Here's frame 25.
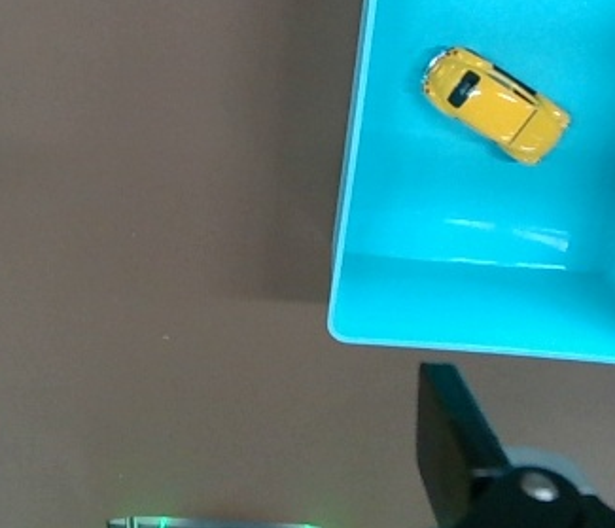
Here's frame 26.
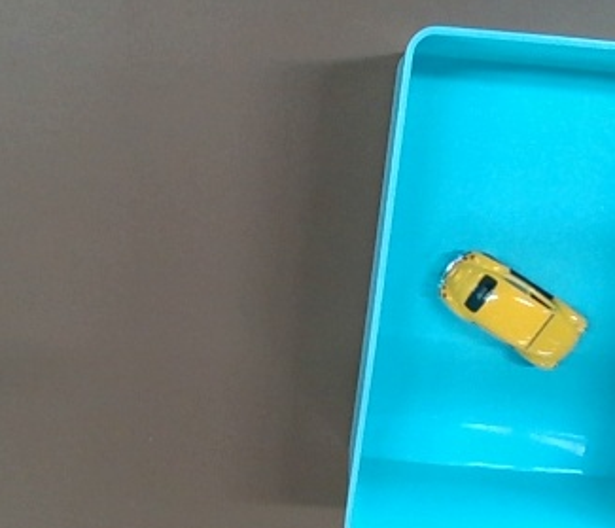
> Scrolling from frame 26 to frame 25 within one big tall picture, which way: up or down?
down
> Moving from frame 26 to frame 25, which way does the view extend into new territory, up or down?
down
